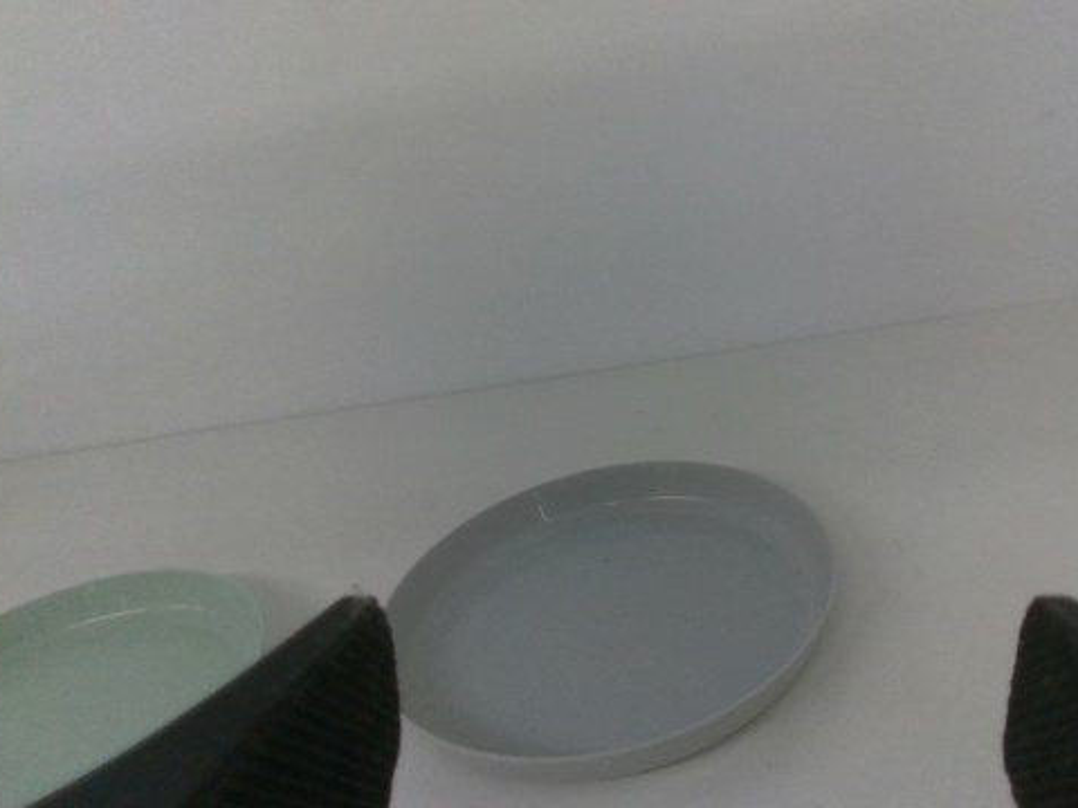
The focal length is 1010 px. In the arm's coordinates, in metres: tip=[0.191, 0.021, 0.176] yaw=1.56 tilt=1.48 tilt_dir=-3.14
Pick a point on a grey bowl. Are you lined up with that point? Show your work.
Grey bowl: at (607, 616)
Where the gripper would land if lowered vertically: below the image
Gap right in the image ≈ -0.053 m
Gap up in the image ≈ 0.246 m
Image right, in the arm's axes = (cos(yaw), sin(yaw)) = (cos(1.56), sin(1.56)) = (0.011, 1.000)
Image up, in the arm's axes = (-sin(yaw), cos(yaw)) = (-1.000, 0.011)
Move = gap right × image right + gap up × image up = -0.053 × (0.011, 1.000) + 0.246 × (-1.000, 0.011) = (-0.247, -0.050) m
New position = tip + move = (0.191, 0.021) + (-0.247, -0.050) = (-0.056, -0.029) m
Length of the move = √((-0.247)² + (-0.050)²) = 0.252 m
Lined up (within 0.02 m)? 0.252 ≥ 0.02, so no
